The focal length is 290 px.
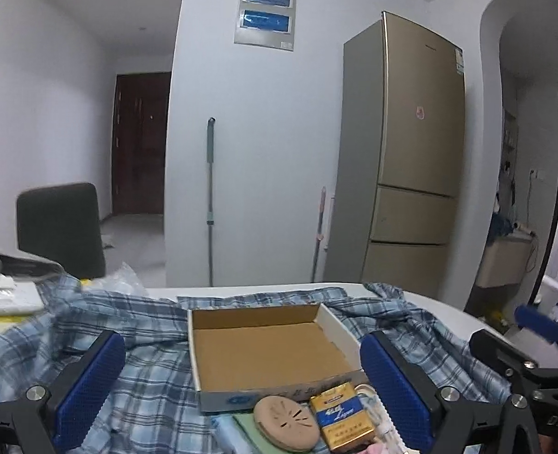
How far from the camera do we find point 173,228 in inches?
57.68

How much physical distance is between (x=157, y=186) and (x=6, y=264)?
3.69m

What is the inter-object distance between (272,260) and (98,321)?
1333 mm

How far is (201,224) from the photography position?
1.49 m

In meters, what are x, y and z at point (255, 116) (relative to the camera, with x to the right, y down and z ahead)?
(-0.111, -0.583, 1.426)

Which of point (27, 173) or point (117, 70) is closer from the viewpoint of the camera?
point (27, 173)

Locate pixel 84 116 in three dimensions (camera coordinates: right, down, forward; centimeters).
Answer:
(-214.0, -132.9, 250.5)

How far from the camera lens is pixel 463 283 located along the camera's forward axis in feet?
5.06

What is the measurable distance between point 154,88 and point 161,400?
4.16m

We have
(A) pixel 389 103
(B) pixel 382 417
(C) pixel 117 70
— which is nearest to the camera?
(B) pixel 382 417

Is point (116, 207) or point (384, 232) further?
point (116, 207)

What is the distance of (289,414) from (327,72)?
1.62 m

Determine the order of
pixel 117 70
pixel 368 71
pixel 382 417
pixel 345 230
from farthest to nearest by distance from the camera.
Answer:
pixel 117 70 → pixel 345 230 → pixel 368 71 → pixel 382 417

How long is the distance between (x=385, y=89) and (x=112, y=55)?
377.7cm

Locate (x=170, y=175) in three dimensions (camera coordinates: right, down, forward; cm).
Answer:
(-55.6, -27.5, 139.5)

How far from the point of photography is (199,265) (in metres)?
1.55

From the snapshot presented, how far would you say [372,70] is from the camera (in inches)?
44.48

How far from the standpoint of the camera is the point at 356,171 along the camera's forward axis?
1.35 metres

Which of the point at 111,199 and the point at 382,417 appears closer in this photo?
the point at 382,417

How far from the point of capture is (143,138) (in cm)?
357.6

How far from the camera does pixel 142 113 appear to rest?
3.48 m

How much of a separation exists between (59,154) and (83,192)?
6.112 ft

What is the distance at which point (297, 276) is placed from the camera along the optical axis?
1.71 metres
